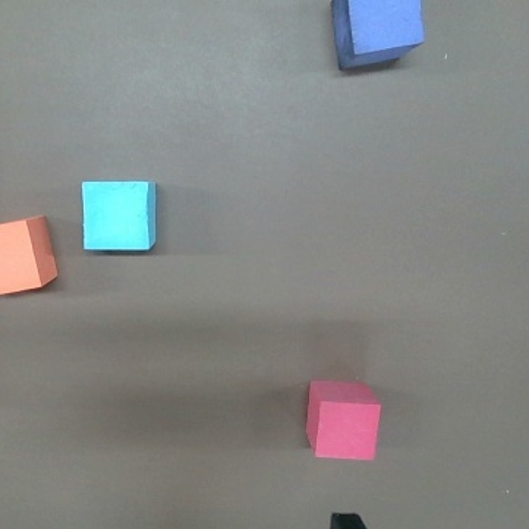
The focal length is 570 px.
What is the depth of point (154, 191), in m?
0.532
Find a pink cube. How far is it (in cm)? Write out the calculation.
Location: (345, 411)
Opposite edges: (340, 458), (346, 382)
Apparent span = sqrt((346 - 340)^2 + (458 - 382)^2) = 76 px
True span ≈ 7.7 cm
Distance = focal length * true span / apparent span = 570 * 7.7 / 76 = 57.8 cm
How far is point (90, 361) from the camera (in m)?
0.599
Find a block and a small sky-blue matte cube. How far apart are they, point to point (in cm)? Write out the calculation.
Block: at (377, 8), depth ≈ 46.2 cm
Small sky-blue matte cube: at (119, 210), depth ≈ 49.9 cm
Offset across the image ≈ 26.9 cm
Depth offset = 49.9 - 46.2 = 3.7 cm
Straight-line distance = sqrt(offset across the image^2 + depth offset^2) = sqrt(26.9^2 + 3.7^2) = 27.2 cm
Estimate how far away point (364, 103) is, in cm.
53.5
